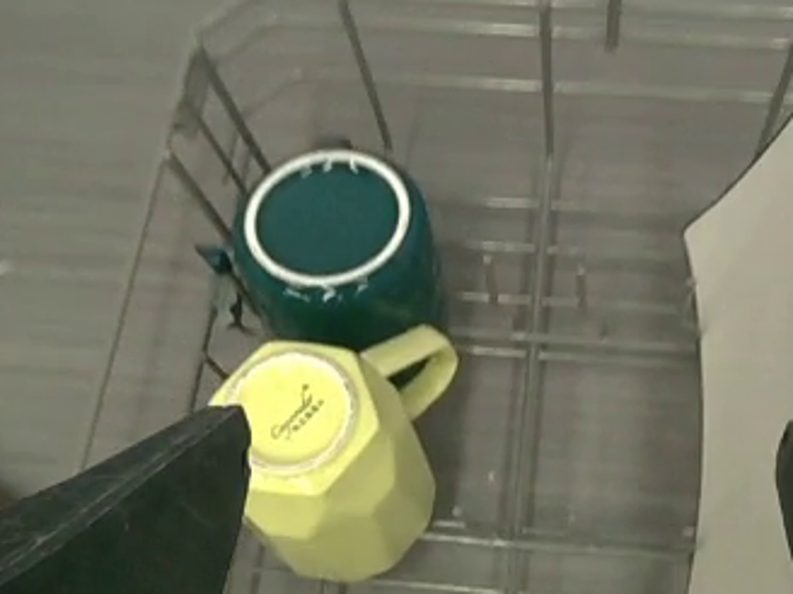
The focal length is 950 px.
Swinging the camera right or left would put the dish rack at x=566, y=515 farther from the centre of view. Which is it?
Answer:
Left
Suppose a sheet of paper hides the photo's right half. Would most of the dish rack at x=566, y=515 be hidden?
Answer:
Yes
